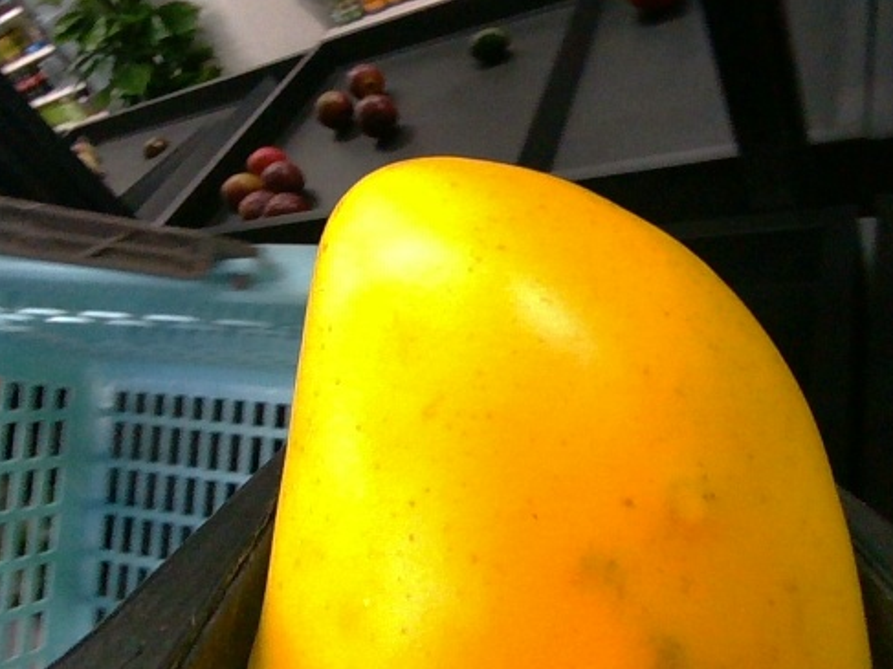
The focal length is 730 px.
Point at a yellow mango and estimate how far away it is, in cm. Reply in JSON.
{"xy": [562, 457], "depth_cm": 6.3}
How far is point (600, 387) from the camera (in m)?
0.07
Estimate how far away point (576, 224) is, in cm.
7.4
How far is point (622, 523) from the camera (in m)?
0.06
